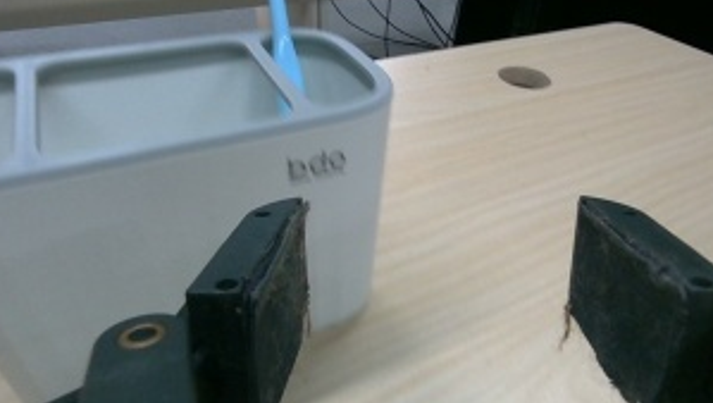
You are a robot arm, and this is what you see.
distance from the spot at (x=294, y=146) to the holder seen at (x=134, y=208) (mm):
50
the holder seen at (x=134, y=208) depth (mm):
155
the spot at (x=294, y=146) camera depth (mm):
166
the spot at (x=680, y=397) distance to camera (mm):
69
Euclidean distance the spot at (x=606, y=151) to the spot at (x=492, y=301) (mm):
189
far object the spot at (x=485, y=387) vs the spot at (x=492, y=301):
spot at (x=492, y=301)
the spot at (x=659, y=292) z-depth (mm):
71
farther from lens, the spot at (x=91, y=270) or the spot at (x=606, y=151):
spot at (x=606, y=151)
